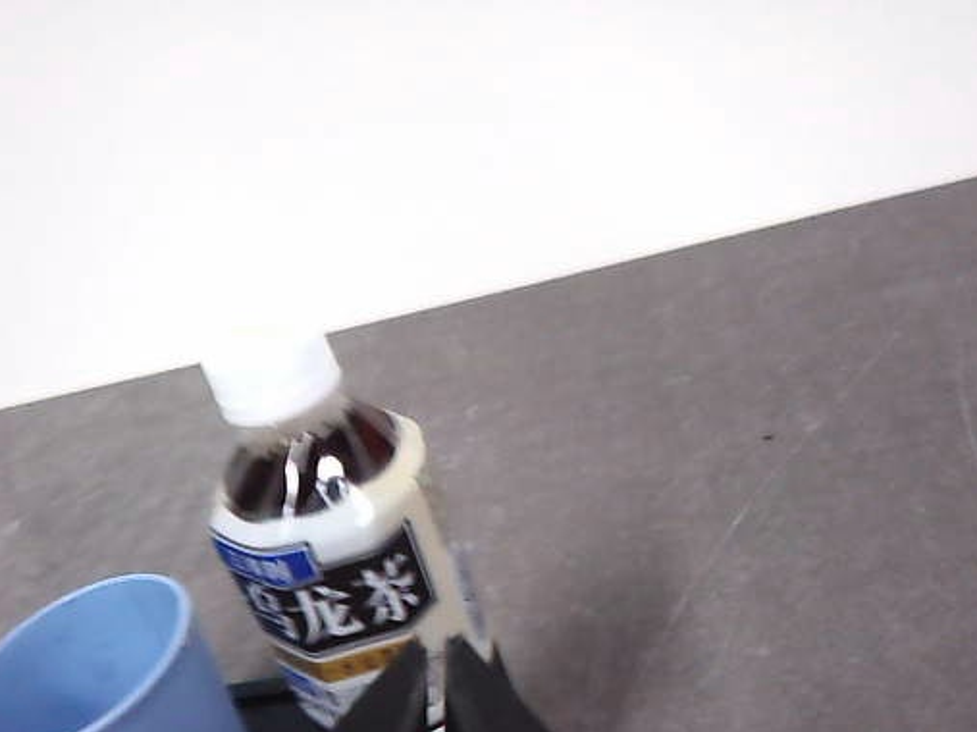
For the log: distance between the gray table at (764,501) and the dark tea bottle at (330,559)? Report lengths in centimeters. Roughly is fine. 27 cm
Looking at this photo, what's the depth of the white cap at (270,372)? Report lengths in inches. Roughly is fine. 8 in
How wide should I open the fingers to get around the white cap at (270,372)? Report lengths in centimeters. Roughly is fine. 3 cm
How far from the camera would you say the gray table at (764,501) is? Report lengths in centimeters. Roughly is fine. 41 cm
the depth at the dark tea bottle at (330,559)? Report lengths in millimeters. 209 mm
